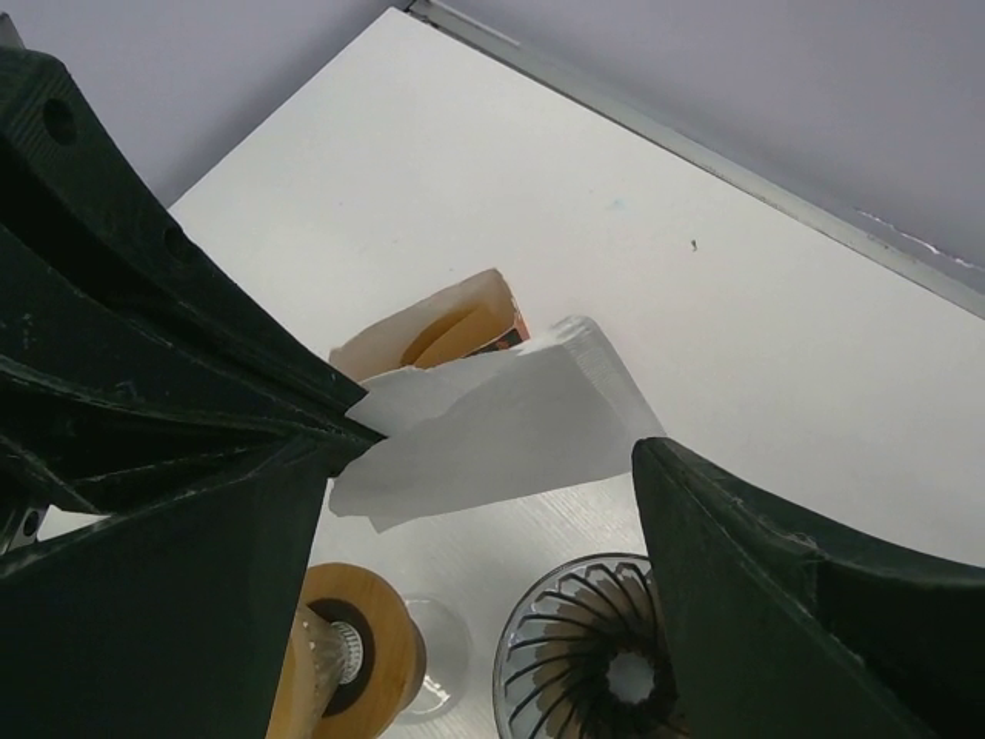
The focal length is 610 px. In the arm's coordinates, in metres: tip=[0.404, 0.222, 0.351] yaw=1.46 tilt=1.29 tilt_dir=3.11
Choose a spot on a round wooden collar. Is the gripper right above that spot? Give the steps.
Round wooden collar: at (391, 684)
Where the gripper would land: (478, 440)
Offset right in the image: about -0.101 m
Offset up in the image: about -0.072 m
Image right, in the arm's axes = (cos(yaw), sin(yaw)) = (cos(1.46), sin(1.46)) = (0.111, 0.994)
Image up, in the arm's axes = (-sin(yaw), cos(yaw)) = (-0.994, 0.111)
Move = offset right * image right + offset up * image up = -0.101 * (0.111, 0.994) + (-0.072) * (-0.994, 0.111) = (0.060, -0.108) m
Target = tip + move = (0.404, 0.222) + (0.060, -0.108) = (0.464, 0.114) m
Length of the move = sqrt(0.060^2 + (-0.108)^2) = 0.124 m
Lined up (within 0.02 m)? 0.124 >= 0.02, so no
